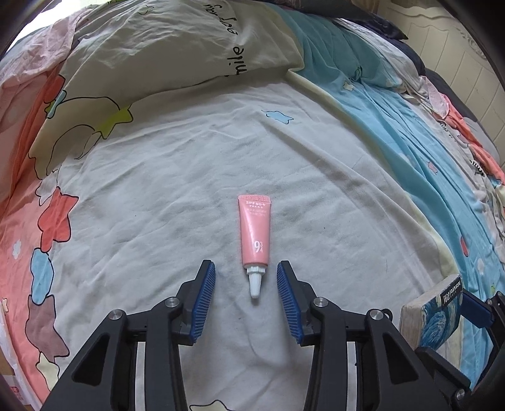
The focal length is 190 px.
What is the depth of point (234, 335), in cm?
10.4
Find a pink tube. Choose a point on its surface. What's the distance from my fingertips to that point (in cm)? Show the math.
Where the fingertips would meet: pixel (244, 267), depth: about 13.1 cm
Pink tube: pixel (255, 207), depth: about 13.5 cm
Ahead = object depth - fingertip depth = 13.5 - 13.1 = 0.4 cm
Right of the fingertips: about 0.7 cm
Down from the fingertips: about -4.1 cm
Straight-line distance = sqrt(ahead^2 + right^2 + down^2) = sqrt(0.4^2 + 0.7^2 + (-4.1)^2) = 4.2 cm
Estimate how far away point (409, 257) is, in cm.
12.4
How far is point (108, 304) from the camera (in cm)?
10.7
